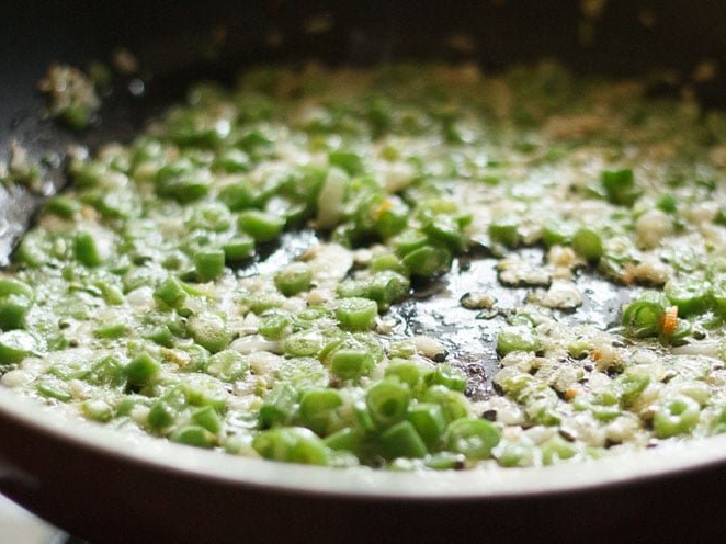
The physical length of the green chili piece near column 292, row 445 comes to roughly 1.5 cm.
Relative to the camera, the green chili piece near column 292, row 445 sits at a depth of 27.2 cm.
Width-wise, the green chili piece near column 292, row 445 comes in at 0.7 cm.
